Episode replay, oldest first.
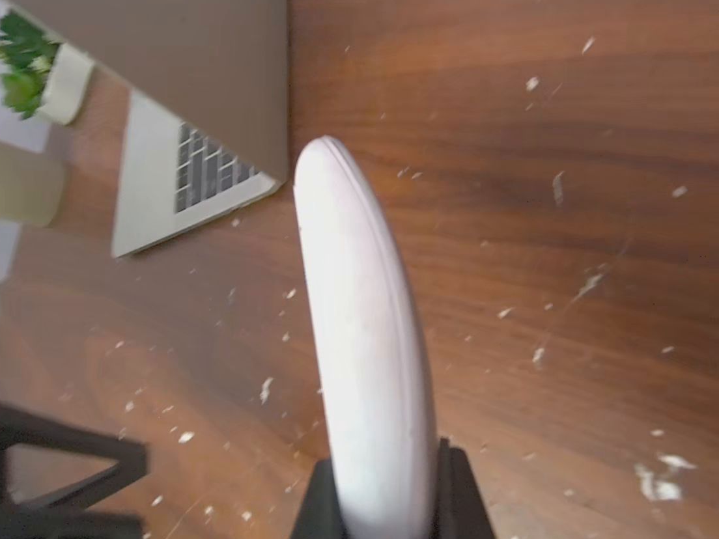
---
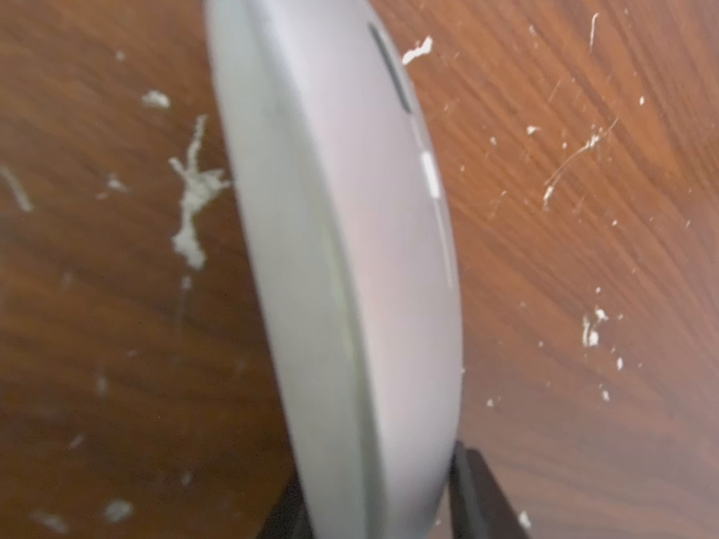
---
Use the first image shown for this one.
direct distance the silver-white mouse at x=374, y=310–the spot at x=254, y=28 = 26 centimetres
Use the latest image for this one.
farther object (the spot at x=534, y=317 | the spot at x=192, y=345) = the spot at x=534, y=317
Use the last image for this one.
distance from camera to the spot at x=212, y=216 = 9 centimetres
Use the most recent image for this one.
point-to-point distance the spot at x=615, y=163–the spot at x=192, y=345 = 17 centimetres
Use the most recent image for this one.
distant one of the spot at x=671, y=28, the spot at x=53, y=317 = the spot at x=671, y=28
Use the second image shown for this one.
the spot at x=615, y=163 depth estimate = 17 centimetres
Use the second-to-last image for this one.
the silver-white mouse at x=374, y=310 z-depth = 7 centimetres
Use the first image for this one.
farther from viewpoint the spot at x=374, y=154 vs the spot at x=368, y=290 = the spot at x=374, y=154
